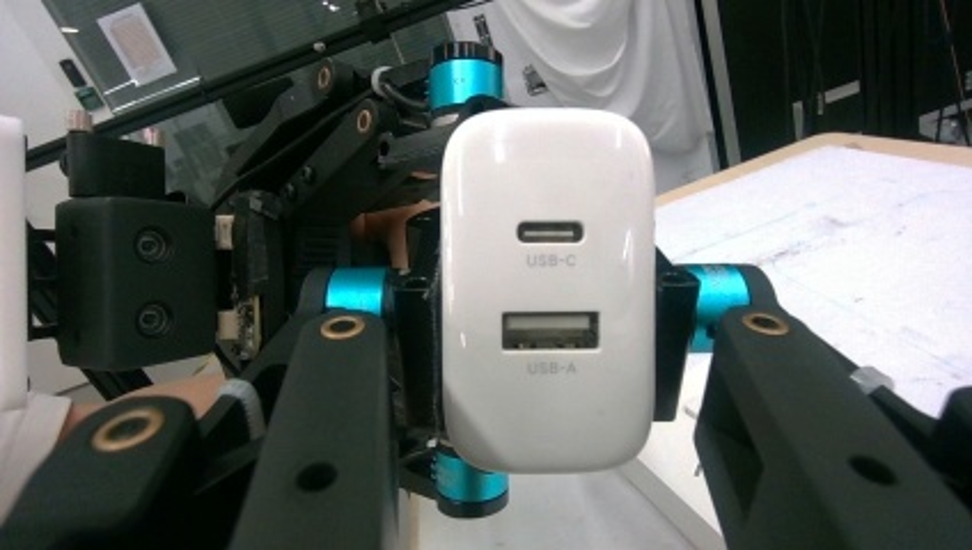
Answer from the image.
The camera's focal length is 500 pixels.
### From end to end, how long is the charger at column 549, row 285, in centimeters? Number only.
6.0

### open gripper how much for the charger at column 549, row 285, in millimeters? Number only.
35

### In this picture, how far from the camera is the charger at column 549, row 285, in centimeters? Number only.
8.0

